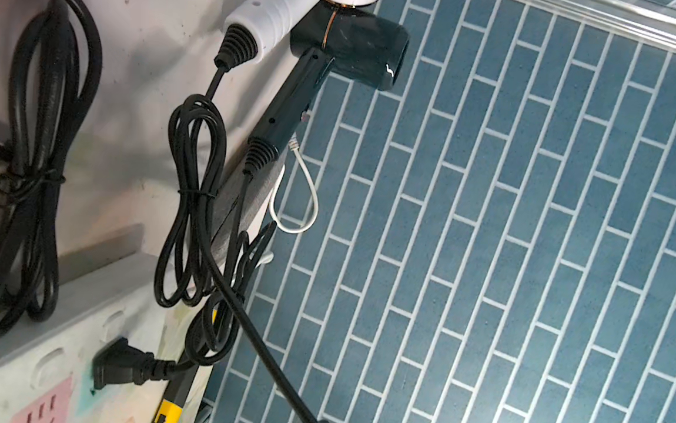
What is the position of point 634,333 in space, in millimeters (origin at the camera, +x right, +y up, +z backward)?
(436, -169, -570)

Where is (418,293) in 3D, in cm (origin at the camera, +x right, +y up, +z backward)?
(12.3, -11.9, -59.8)

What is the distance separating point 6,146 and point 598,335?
69.1cm

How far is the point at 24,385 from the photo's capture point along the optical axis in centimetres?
17.7

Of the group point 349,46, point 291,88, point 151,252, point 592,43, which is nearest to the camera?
point 151,252

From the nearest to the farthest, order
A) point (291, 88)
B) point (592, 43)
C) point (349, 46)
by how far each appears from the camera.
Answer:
point (291, 88), point (349, 46), point (592, 43)

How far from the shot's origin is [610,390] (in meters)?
0.576

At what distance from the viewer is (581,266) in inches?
22.58

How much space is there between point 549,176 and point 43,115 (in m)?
0.595

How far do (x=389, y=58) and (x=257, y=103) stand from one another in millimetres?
141

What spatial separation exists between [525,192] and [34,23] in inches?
22.81

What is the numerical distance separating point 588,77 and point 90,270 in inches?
25.14

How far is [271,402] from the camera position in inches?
24.69

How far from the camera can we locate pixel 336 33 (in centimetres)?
39.5

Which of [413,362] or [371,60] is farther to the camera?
[413,362]

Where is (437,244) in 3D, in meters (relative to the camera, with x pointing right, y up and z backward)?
(0.149, -0.049, -0.592)

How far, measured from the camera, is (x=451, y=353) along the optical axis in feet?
1.954

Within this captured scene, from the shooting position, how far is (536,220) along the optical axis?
1.894ft

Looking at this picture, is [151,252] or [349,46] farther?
[349,46]

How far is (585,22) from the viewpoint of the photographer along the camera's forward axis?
1.838ft

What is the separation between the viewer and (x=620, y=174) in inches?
22.25

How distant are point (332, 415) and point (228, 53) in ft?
1.775

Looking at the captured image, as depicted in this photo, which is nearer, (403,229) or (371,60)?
(371,60)
